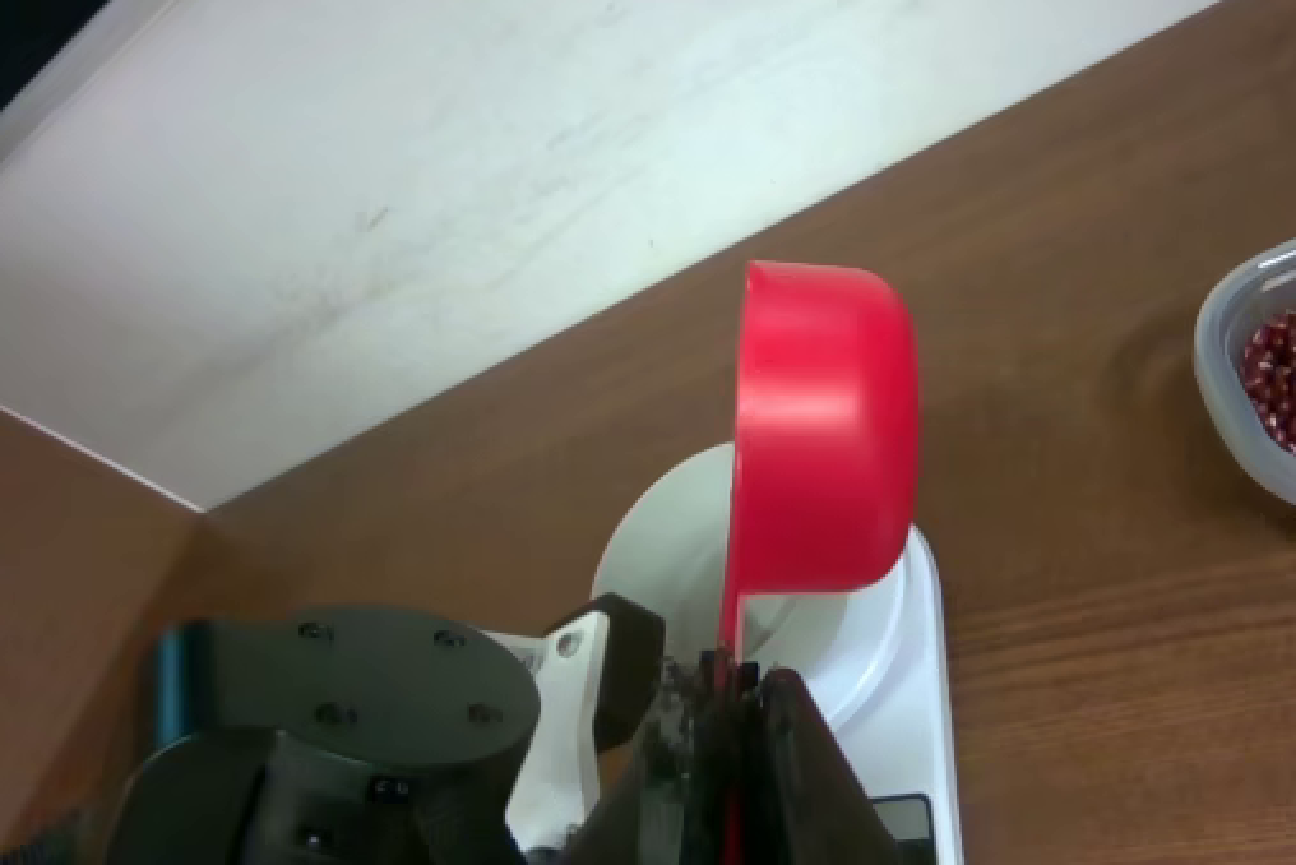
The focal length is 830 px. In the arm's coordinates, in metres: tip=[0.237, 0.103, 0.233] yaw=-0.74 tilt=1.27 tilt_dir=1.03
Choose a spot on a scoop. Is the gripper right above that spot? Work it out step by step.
Scoop: pixel (825, 427)
Where the gripper would land: below the image
Offset right in the image: about 0.016 m
Offset up in the image: about 0.032 m
Image right, in the arm's axes = (cos(yaw), sin(yaw)) = (cos(-0.74), sin(-0.74)) = (0.738, -0.674)
Image up, in the arm's axes = (-sin(yaw), cos(yaw)) = (0.674, 0.738)
Move = offset right * image right + offset up * image up = 0.016 * (0.738, -0.674) + 0.032 * (0.674, 0.738) = (0.033, 0.013) m
New position = tip + move = (0.237, 0.103) + (0.033, 0.013) = (0.270, 0.116) m
Distance to move = sqrt(0.033^2 + 0.013^2) = 0.035 m
Lined up (within 0.02 m)? 0.035 >= 0.02, so no
